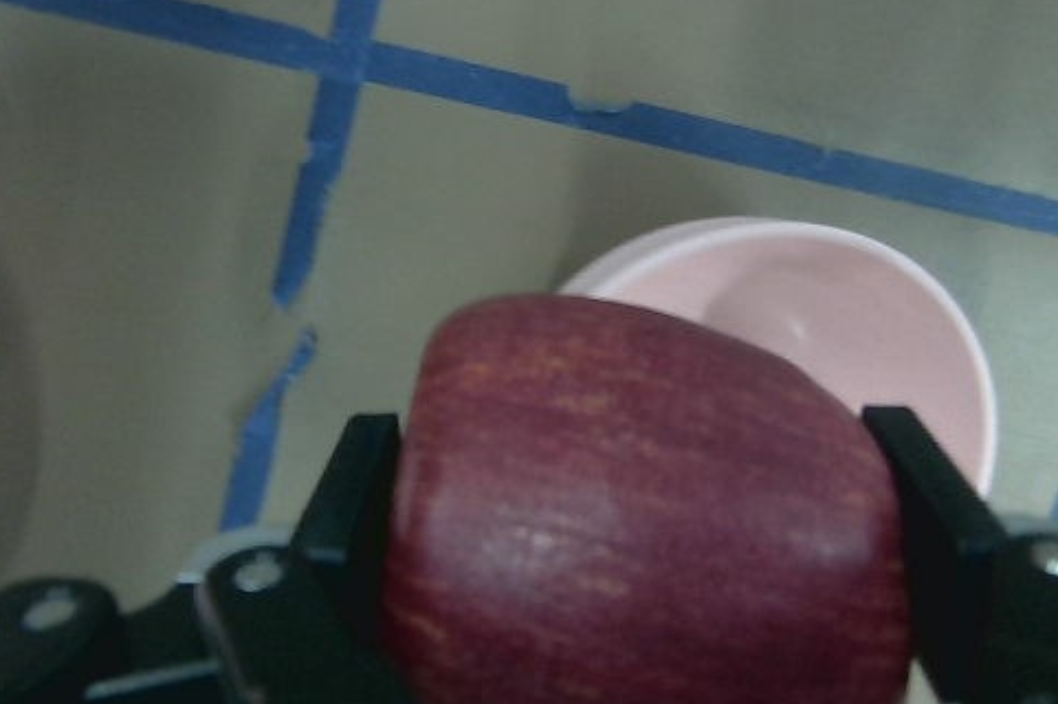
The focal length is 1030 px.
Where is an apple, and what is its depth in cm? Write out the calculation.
Position in the image: (645, 551)
Edge pixels: (392, 519), (898, 519)
Size in the image = 898 − 392 = 506 px
Actual size ≈ 6.3 cm
Distance = focal length × actual size ÷ size in the image = 1030 × 6.3 ÷ 506 = 12.8 cm
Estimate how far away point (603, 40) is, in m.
0.252
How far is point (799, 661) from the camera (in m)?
0.120
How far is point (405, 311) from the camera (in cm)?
26.0
